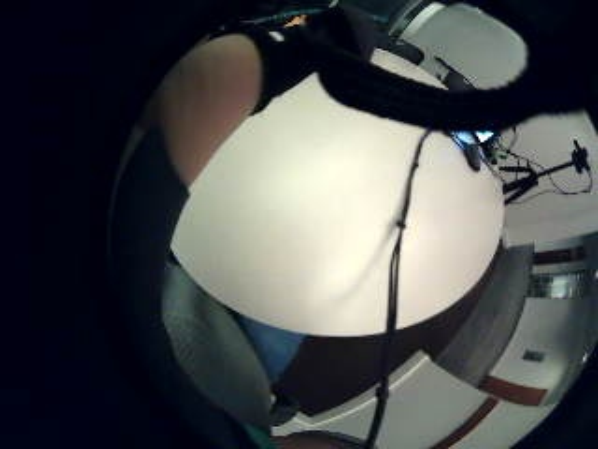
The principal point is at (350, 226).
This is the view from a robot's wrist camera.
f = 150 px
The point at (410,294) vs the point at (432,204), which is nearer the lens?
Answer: the point at (410,294)
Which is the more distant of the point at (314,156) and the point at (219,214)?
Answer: the point at (314,156)
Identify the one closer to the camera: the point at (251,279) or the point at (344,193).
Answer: the point at (251,279)
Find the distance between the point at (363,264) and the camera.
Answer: approximately 18.5 centimeters
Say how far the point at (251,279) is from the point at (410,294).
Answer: approximately 20.7 centimeters
